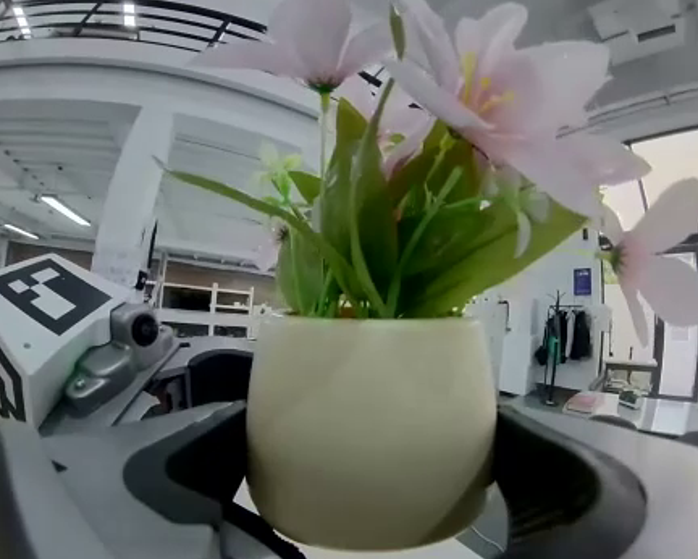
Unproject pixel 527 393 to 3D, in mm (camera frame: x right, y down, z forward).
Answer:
(2977, 1924, 3225)

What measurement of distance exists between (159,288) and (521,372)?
489.3cm

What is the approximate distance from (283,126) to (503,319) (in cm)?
439.8

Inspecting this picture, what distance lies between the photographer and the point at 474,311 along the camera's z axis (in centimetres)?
436.8

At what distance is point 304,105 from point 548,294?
4603 millimetres

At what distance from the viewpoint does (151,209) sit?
1277 millimetres

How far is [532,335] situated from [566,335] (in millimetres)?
594

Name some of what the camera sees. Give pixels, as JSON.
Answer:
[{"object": "pot", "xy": [370, 427]}]

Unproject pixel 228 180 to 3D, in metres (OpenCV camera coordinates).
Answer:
(-1.398, -1.144, 2.590)

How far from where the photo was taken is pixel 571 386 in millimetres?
2820

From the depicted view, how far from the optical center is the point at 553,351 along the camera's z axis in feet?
9.899

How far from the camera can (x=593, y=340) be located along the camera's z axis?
2.666m

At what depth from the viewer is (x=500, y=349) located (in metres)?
3.777

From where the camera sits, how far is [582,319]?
9.368ft

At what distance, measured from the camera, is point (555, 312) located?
122.10 inches
